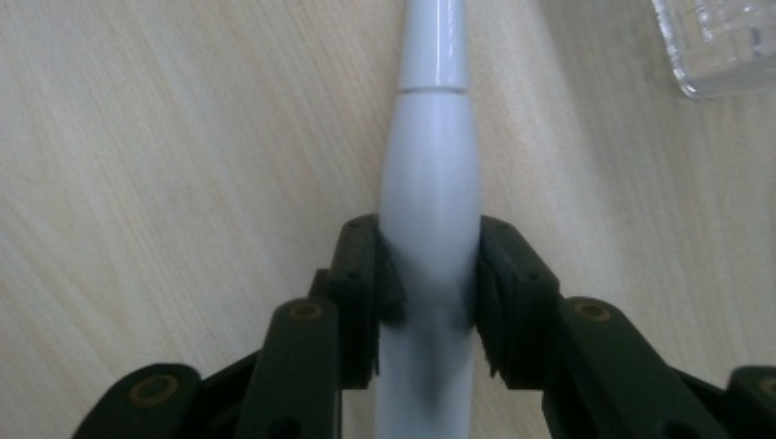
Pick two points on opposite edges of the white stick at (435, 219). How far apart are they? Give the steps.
True size ≈ 2.2 cm
Opposite edges: (379, 218), (478, 220)
Size in the image = sqrt((478 - 379)^2 + (220 - 218)^2) = 99 px
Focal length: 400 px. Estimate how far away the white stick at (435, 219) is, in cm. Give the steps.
Distance from the camera = focal length * true size / size in the image = 400 * 2.2 / 99 = 8.9 cm
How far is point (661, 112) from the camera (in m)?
0.105
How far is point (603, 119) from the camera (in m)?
0.106
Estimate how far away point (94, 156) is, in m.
0.111
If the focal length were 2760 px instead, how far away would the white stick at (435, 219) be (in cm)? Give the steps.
Distance from the camera = focal length * true size / size in the image = 2760 * 2.2 / 99 = 61.3 cm
